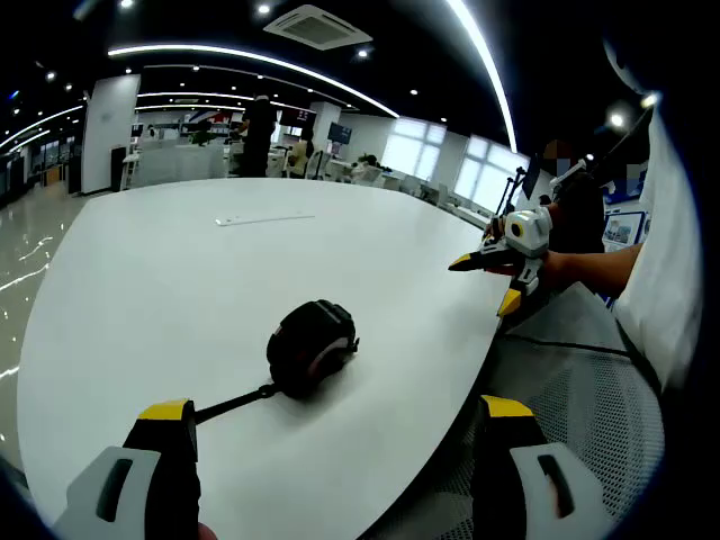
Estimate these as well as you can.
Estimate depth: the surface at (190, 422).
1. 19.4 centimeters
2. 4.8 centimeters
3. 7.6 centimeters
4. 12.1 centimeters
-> 3
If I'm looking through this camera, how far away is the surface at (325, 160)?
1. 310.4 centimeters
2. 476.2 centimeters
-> 1
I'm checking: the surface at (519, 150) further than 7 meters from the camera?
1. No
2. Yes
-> 1
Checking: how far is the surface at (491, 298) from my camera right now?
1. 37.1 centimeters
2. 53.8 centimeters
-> 2
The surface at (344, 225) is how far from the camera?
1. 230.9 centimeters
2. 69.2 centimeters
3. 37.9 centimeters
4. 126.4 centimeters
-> 2
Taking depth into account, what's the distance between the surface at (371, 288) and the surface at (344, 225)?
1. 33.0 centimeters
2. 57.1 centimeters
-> 1
